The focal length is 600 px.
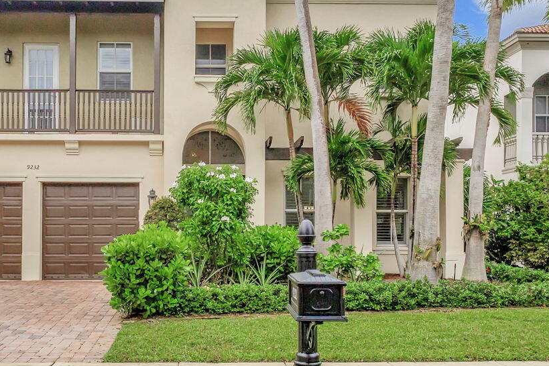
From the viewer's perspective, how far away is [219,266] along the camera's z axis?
450 inches

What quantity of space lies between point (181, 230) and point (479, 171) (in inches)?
233

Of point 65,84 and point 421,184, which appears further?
point 65,84

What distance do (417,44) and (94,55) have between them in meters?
8.65

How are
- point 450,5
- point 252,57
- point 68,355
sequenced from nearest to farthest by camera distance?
point 68,355 → point 450,5 → point 252,57

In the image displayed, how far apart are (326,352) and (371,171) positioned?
7.73m

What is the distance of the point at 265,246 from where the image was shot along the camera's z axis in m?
11.4

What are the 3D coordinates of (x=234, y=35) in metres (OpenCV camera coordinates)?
(-1.09, -3.67, 15.64)

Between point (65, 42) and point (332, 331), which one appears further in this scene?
point (65, 42)

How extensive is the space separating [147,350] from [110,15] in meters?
11.0

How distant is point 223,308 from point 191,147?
23.5 feet

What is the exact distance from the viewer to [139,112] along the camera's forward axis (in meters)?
15.5

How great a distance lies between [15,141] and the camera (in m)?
14.6

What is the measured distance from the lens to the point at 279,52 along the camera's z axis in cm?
1294

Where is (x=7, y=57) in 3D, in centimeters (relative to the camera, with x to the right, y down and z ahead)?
(-731, -339, 1603)

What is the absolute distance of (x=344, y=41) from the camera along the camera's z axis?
13.2 meters

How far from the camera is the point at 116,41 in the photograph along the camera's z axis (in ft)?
54.2

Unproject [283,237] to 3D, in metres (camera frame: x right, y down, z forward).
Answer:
(0.13, 1.06, 11.51)

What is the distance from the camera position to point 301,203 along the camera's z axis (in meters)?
14.4

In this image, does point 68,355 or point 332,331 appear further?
point 332,331

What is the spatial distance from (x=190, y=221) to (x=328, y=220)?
2.76m

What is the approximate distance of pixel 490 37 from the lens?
42.1 feet

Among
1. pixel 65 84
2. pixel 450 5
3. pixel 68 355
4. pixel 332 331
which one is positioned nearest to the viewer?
pixel 68 355
